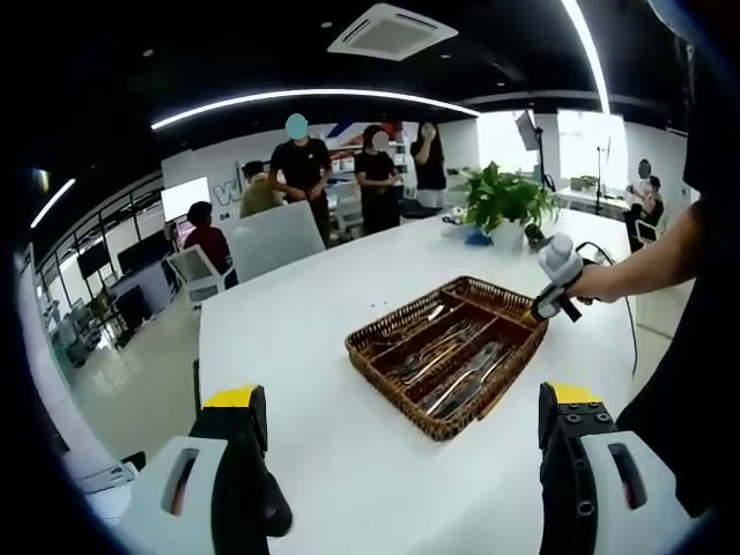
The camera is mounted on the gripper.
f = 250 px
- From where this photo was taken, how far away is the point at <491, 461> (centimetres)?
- 24.0 centimetres.
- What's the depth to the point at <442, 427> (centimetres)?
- 26.8 centimetres.
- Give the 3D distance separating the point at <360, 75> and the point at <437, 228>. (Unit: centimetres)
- 337.8 centimetres.
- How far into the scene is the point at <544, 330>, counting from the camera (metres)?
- 0.413 metres.
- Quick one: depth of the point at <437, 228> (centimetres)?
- 125.5 centimetres.
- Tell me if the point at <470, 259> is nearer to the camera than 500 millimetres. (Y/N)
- N.
